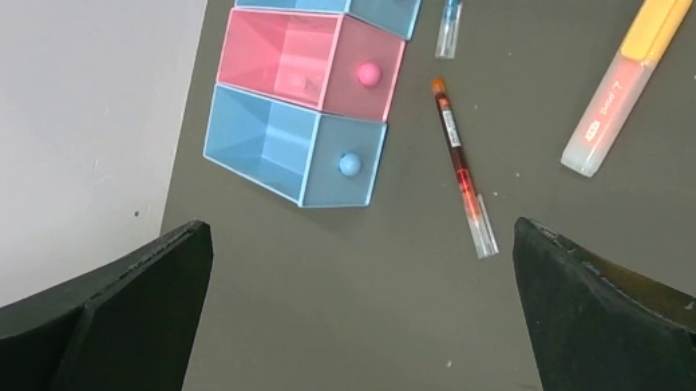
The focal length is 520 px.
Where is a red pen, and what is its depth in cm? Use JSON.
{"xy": [475, 210], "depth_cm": 37.4}
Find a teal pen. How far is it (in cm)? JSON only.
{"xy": [449, 34], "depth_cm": 40.6}
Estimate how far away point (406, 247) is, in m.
0.42
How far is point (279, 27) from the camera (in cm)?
54.2
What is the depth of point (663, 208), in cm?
29.7
